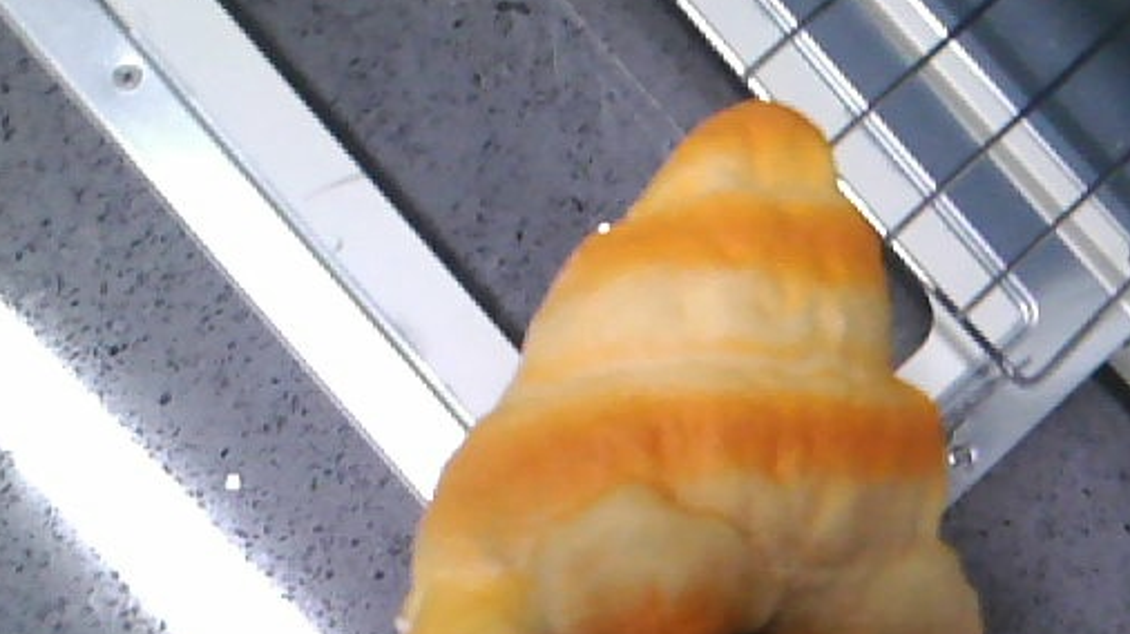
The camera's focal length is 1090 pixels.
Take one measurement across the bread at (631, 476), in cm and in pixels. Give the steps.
Real size ≈ 5.6 cm
Opposite edges: (441, 481), (943, 469)
Size in the image = √((943 − 441)² + (481 − 469)²) = 502 px
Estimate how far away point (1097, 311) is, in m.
0.274
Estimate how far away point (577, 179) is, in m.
0.302
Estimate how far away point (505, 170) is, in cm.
29.9
